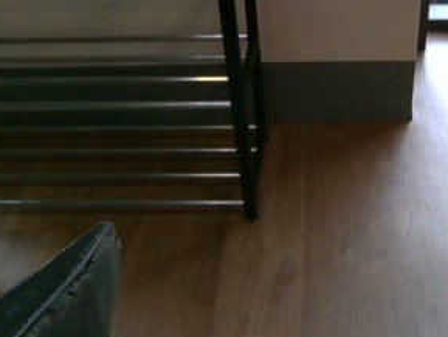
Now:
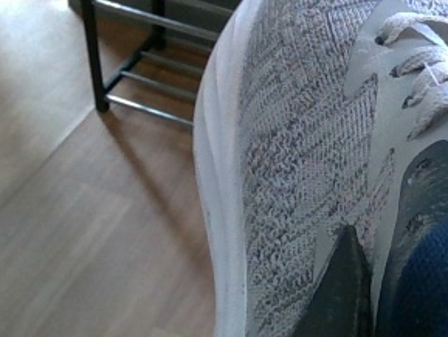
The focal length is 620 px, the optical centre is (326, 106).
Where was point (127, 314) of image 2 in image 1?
out of view
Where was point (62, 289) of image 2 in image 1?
out of view
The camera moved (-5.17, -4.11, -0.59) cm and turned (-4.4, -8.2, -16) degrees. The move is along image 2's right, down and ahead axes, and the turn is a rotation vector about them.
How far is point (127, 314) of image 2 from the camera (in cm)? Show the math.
In image 1: out of view, so can't triangulate
Estimated depth ≈ 68.3 cm
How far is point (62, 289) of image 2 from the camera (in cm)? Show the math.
In image 1: out of view, so can't triangulate
Estimated depth ≈ 69.4 cm
